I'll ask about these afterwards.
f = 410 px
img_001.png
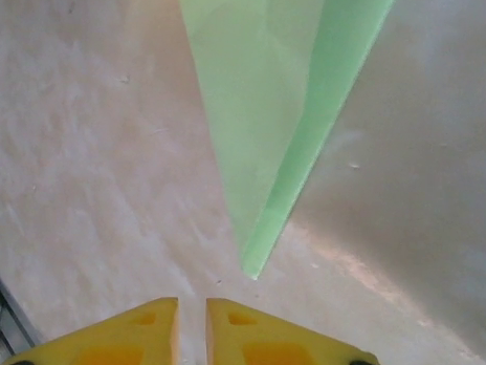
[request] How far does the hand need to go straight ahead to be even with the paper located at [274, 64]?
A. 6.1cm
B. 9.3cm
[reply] A.
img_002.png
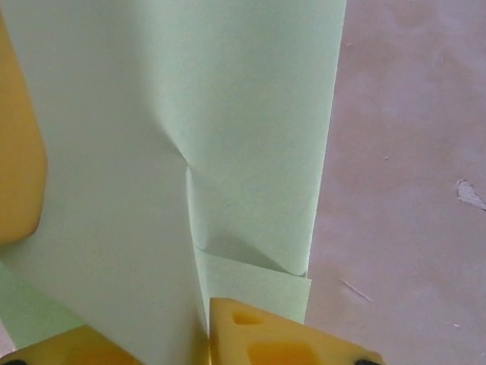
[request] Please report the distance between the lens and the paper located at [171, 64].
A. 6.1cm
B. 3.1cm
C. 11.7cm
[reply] C.
